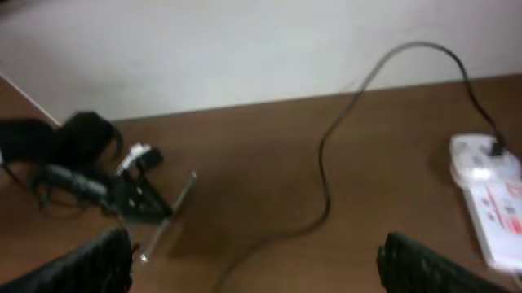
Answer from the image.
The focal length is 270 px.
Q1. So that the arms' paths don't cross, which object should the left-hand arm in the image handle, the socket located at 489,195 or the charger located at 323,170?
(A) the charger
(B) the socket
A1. A

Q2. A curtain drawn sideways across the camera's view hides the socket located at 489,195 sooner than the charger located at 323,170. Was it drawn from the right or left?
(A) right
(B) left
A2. A

